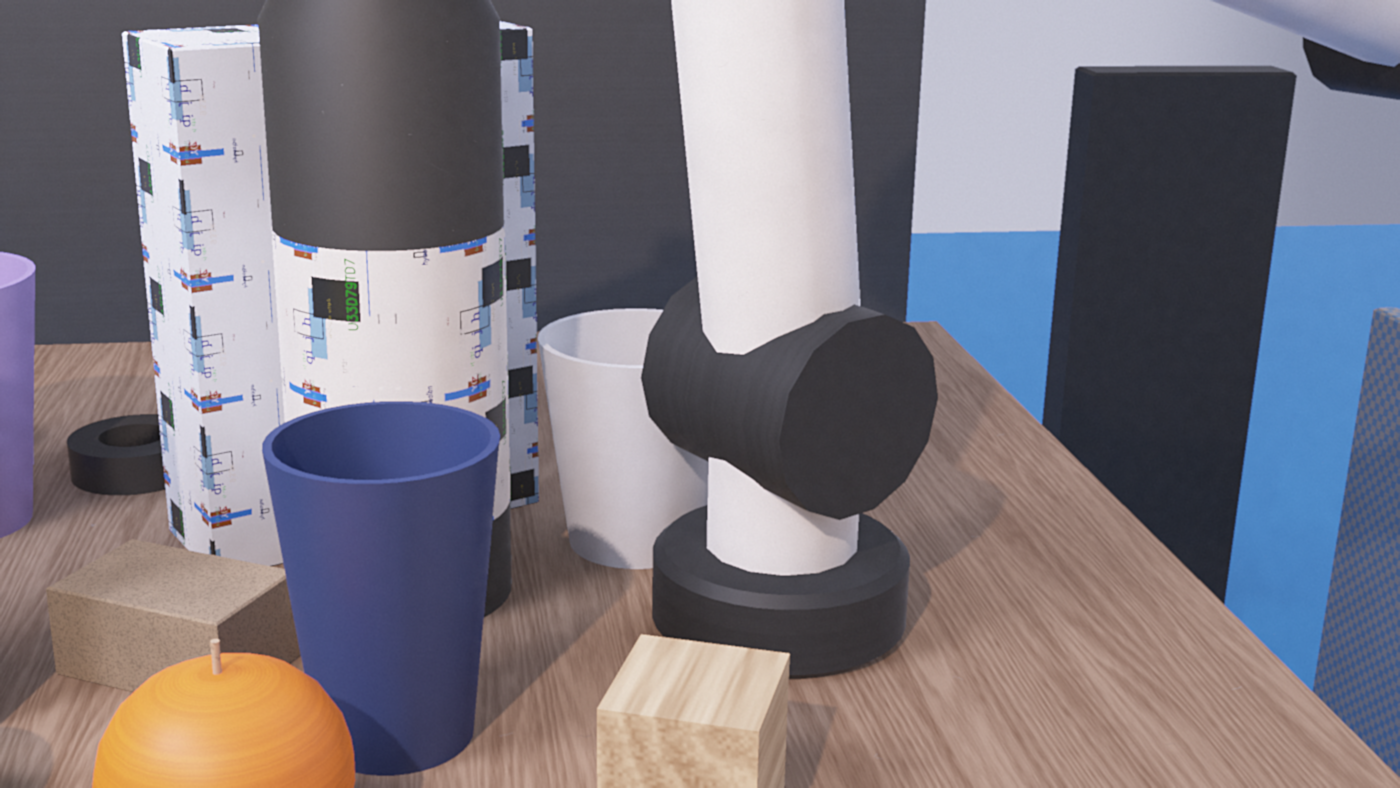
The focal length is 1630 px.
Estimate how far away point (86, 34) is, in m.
1.032
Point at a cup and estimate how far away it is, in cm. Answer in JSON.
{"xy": [389, 568], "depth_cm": 51.3}
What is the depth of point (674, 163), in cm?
111.7
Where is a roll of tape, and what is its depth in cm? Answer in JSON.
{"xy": [118, 456], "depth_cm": 76.3}
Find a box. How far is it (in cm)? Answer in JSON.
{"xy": [165, 613], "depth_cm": 57.7}
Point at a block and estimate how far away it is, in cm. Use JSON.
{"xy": [694, 717], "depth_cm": 48.9}
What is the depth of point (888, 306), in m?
1.175
